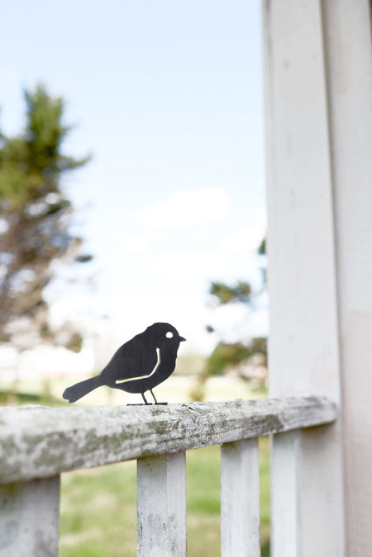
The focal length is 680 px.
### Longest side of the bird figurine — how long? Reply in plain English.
The longest visible dimension of the bird figurine is 14.5 centimeters.

